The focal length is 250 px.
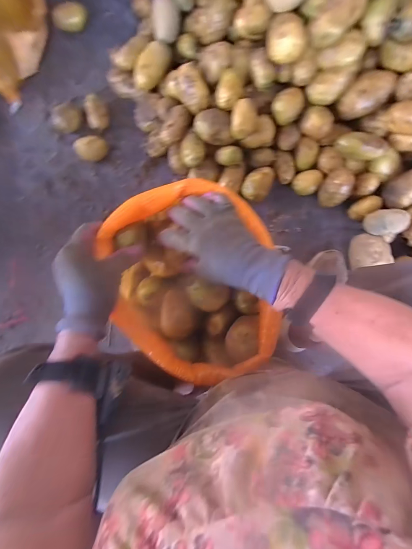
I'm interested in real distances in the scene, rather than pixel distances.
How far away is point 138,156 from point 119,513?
0.72 metres

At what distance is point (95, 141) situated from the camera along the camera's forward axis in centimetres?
66.3

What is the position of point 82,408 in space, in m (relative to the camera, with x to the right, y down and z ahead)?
(-0.128, 0.139, 0.260)

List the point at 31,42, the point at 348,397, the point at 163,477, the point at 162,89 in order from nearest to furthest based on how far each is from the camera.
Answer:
the point at 163,477, the point at 348,397, the point at 162,89, the point at 31,42

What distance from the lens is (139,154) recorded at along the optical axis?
2.264ft

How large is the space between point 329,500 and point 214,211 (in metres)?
0.28

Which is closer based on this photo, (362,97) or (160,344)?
(160,344)

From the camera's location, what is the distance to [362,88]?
532mm

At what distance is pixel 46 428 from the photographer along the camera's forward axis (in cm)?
24.1

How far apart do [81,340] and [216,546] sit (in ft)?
0.70

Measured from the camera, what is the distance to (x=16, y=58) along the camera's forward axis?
2.273 ft

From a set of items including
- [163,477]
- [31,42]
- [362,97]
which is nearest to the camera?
[163,477]

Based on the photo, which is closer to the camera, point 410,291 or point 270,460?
point 270,460

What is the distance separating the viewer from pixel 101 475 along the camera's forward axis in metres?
0.27

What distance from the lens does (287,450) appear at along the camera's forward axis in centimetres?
17.2

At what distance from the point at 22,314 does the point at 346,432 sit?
0.81 meters

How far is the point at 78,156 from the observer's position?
27.39 inches

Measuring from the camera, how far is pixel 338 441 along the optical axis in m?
0.17

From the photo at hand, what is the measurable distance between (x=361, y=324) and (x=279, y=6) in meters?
0.61

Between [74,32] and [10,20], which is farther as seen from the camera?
[74,32]

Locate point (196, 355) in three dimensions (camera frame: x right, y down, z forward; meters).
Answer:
(-0.016, 0.146, 0.454)

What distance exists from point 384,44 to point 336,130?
6.03 inches

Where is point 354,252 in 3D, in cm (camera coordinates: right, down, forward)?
(34.9, -5.3, 59.0)
